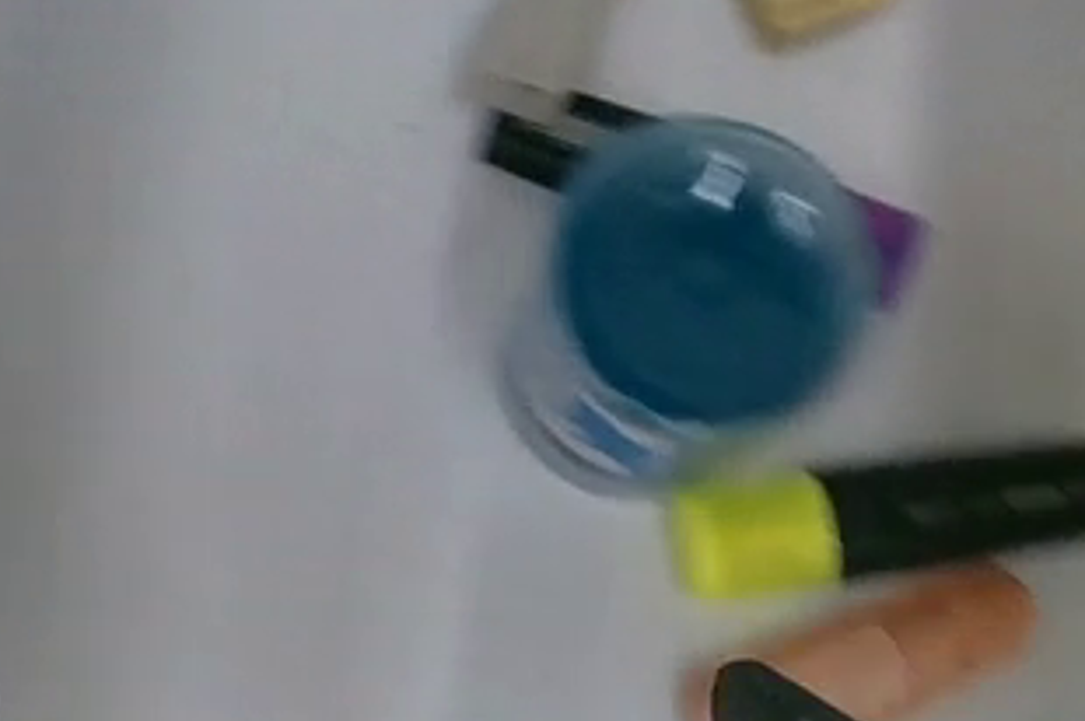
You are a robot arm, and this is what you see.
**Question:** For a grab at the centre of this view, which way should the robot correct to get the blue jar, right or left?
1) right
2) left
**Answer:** 1)

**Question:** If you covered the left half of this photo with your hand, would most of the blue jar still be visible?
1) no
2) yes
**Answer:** 2)

